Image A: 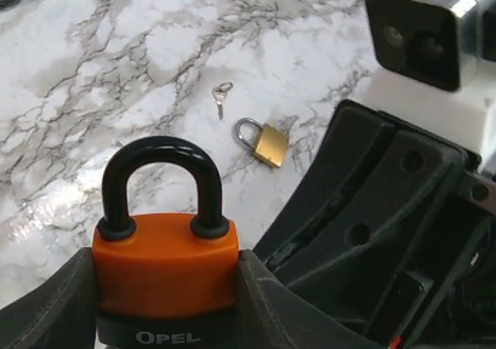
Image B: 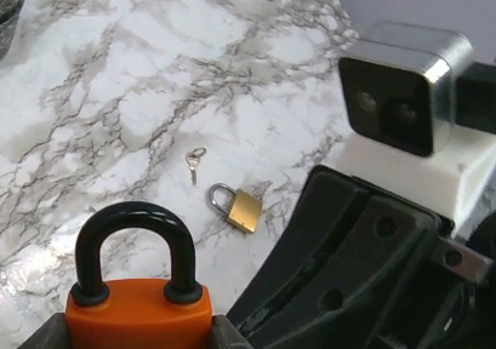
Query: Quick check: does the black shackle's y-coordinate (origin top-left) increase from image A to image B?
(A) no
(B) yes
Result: B
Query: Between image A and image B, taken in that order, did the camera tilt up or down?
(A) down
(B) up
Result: B
